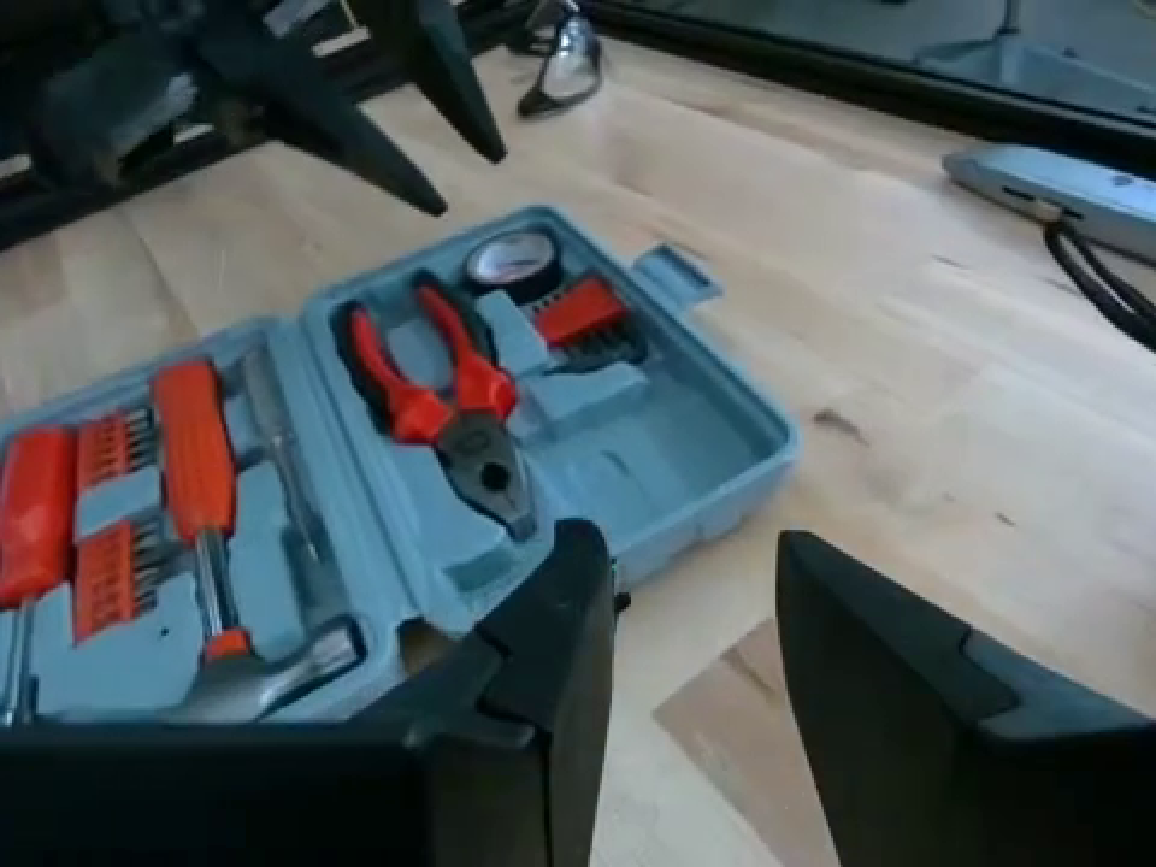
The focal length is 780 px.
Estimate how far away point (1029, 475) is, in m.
0.241
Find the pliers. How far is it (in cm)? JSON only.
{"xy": [463, 429], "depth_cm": 26.6}
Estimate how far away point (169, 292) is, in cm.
41.8
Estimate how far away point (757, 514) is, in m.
0.248
